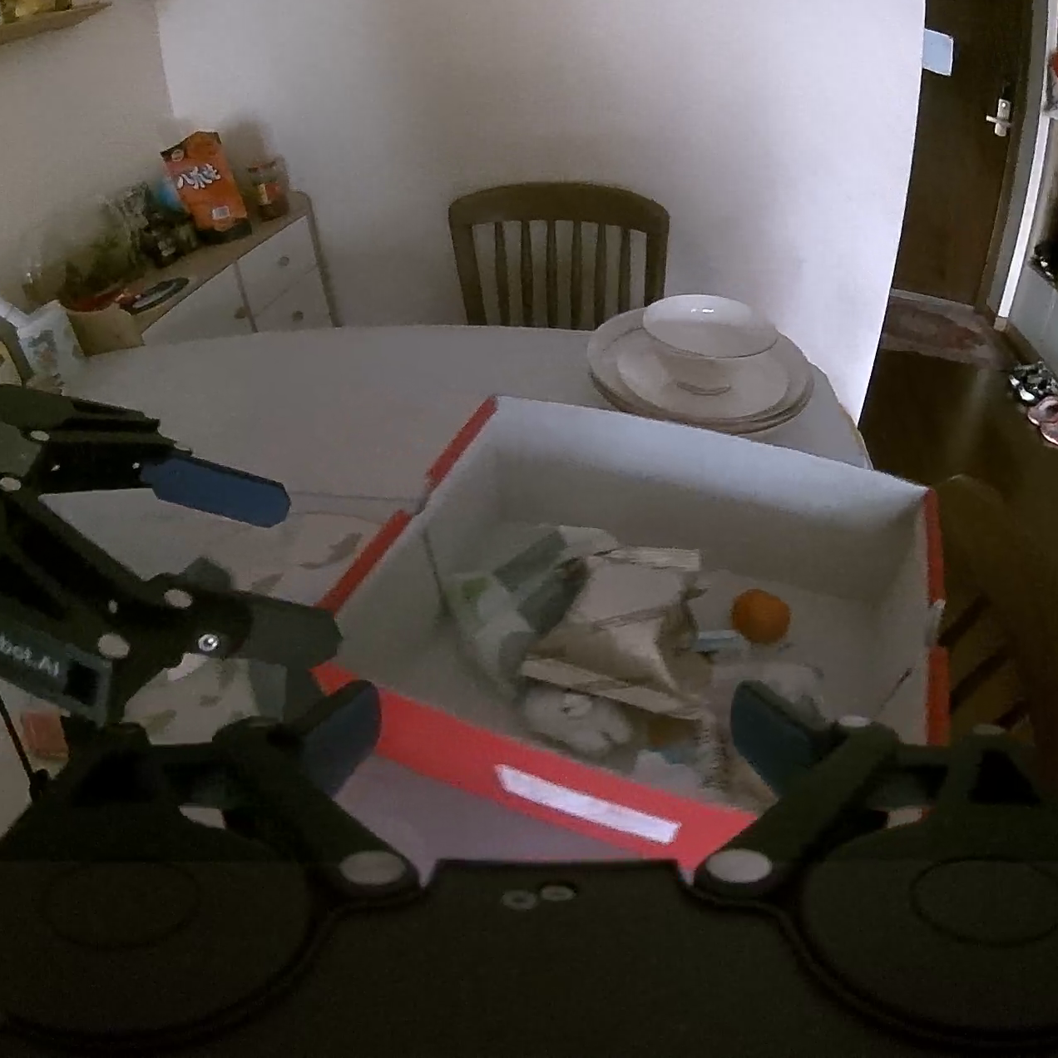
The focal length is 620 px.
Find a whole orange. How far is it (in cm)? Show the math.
Pixel: (763, 616)
Edge pixels: (732, 603), (787, 631)
Size in the image = √((787 − 732)² + (631 − 603)²) = 62 px
Physical size ≈ 3.7 cm
Distance = focal length × physical size ÷ size in the image = 620 × 3.7 ÷ 62 = 37.0 cm
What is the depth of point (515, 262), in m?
1.209
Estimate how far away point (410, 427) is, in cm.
55.0
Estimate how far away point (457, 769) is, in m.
0.281
